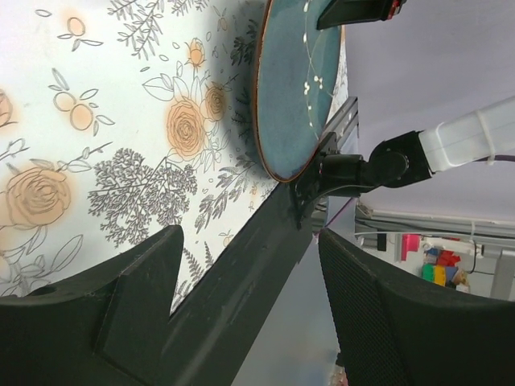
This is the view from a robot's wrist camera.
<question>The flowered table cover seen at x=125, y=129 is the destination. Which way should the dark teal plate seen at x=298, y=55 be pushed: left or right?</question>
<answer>left</answer>
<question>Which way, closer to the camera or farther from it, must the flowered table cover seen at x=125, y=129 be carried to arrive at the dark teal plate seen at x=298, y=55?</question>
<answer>farther</answer>
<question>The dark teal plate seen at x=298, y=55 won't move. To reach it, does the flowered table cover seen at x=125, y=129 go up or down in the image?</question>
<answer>up</answer>
